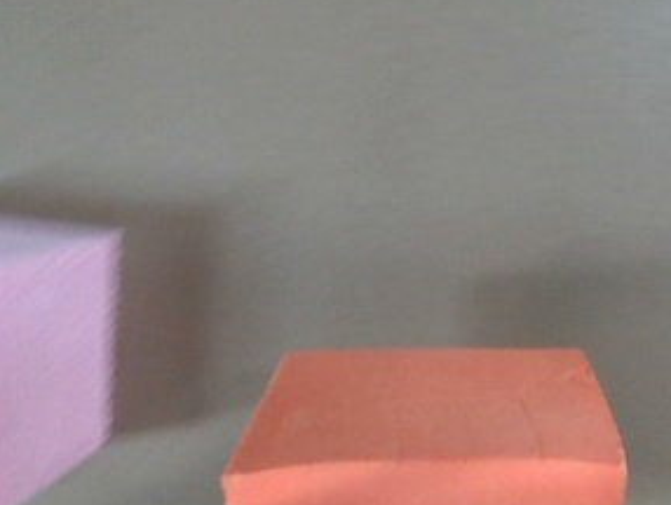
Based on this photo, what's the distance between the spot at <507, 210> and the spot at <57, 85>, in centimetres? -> 12.9
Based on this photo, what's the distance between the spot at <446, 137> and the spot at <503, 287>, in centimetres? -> 4.3
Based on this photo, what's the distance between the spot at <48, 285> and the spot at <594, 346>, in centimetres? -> 13.8
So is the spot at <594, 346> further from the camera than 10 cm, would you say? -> yes
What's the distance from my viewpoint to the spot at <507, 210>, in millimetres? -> 239
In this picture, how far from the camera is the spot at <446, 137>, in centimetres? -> 24.0
